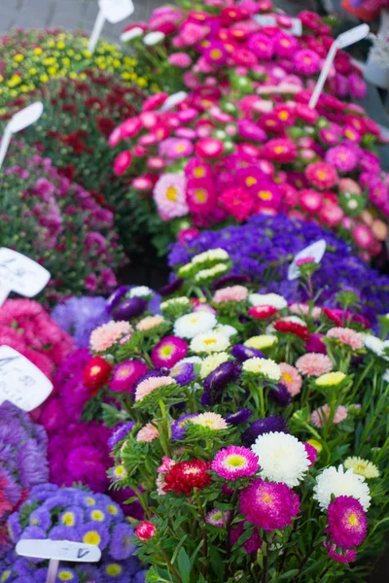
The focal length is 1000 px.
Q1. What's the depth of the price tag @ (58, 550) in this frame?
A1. Close to 110.0 cm.

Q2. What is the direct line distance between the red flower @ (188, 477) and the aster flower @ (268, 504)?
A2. Roughly 8.3 cm in a straight line.

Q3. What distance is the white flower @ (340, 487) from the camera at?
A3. Depth: 99.1 cm.

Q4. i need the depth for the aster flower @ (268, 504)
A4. Close to 90.9 cm.

